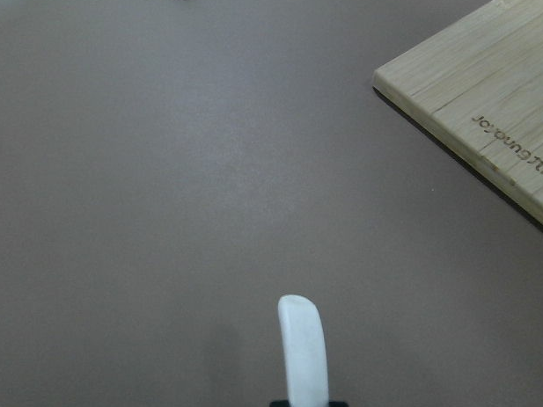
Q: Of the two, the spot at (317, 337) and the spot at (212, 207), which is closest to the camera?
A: spot at (317, 337)
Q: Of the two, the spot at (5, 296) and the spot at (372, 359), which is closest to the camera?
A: spot at (372, 359)
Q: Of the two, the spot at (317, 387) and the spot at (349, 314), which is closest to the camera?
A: spot at (317, 387)
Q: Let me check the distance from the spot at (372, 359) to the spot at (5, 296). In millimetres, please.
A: 246
